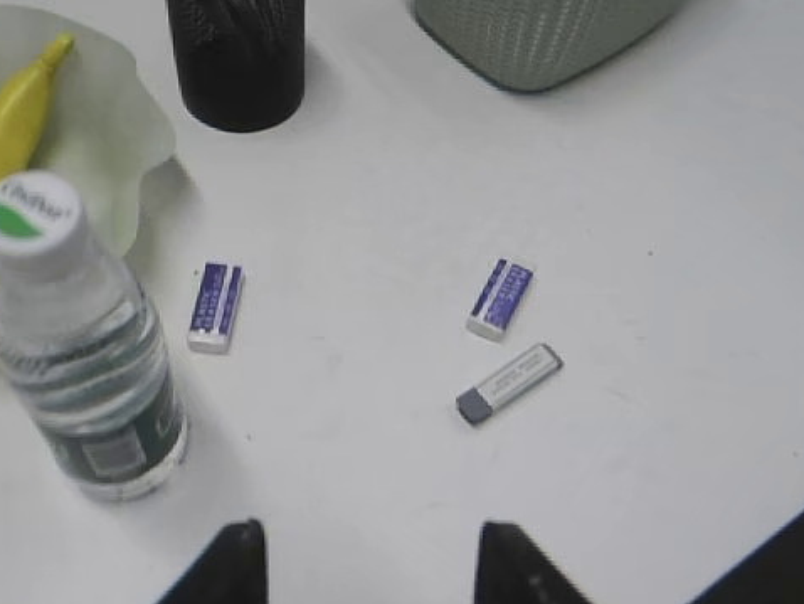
Under the rule 'ignore the bottle at pixel [79, 349] unless it is the farther of it and the blue-and-white eraser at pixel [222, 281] from the lens', is the bottle at pixel [79, 349] ignored?
yes
Which would a lidar pulse from the camera bounce back from sooner: the bottle at pixel [79, 349] or the blue-and-white eraser?
the bottle
A person facing toward the camera: which side of the bottle at pixel [79, 349] is the blue-and-white eraser on for them, right or left?
left
Relative to the blue-and-white eraser, which way, left or right in the camera view, is the gripper's sideways misalignment?
right
